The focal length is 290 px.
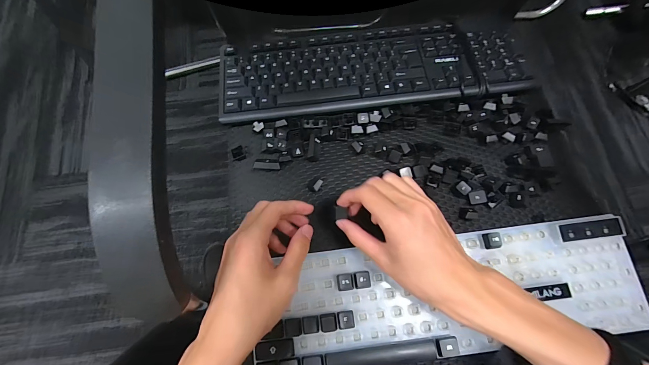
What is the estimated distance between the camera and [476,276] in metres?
0.25

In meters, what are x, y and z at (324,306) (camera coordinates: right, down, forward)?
(0.000, 0.137, 0.317)

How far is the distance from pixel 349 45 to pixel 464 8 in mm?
612

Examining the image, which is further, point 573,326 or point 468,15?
point 468,15

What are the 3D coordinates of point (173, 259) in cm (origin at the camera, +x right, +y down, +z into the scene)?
(-10.7, 5.5, 20.4)

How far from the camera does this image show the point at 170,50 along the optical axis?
3.080 ft

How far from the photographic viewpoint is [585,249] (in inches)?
12.93

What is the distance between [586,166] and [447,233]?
2.891ft

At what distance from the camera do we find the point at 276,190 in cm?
38.0

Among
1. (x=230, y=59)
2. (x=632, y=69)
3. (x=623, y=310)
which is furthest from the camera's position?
(x=632, y=69)

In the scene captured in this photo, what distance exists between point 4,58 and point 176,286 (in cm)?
140.4

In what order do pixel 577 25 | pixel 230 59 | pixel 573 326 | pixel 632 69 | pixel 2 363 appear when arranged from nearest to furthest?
pixel 573 326 → pixel 230 59 → pixel 2 363 → pixel 632 69 → pixel 577 25

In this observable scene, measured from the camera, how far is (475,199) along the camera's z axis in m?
0.36

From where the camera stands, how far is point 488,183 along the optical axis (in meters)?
0.37

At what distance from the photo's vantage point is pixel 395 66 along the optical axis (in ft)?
1.33

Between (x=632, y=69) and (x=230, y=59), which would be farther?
(x=632, y=69)

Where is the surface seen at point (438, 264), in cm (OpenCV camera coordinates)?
(9.8, 7.0, 24.6)

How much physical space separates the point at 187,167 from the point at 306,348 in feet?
2.39

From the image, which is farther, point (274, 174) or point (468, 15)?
point (468, 15)

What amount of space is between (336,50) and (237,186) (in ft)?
0.80

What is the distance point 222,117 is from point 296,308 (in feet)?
0.86

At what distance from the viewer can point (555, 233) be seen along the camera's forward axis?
1.083ft

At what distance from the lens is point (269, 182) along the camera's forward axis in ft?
1.26
